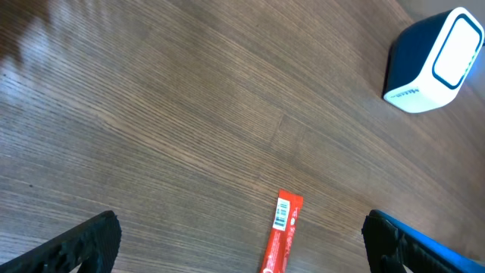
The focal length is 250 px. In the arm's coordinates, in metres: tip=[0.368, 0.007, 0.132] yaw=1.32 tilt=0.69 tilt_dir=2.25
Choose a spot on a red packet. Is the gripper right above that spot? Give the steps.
Red packet: pixel (290, 201)
Where the gripper would land: (171, 184)
Error right in the image ≈ 0.135 m
Error up in the image ≈ -0.024 m
Image right, in the arm's axes = (cos(yaw), sin(yaw)) = (cos(1.32), sin(1.32)) = (0.248, 0.969)
Image up, in the arm's axes = (-sin(yaw), cos(yaw)) = (-0.969, 0.248)
Move = error right · image right + error up · image up = 0.135 · (0.248, 0.969) + (-0.024) · (-0.969, 0.248) = (0.057, 0.125) m
Goal = tip + move = (0.368, 0.007) + (0.057, 0.125) = (0.425, 0.132) m
Length of the move = √(0.057² + 0.125²) = 0.137 m
Lined up (within 0.02 m)? 0.137 ≥ 0.02, so no
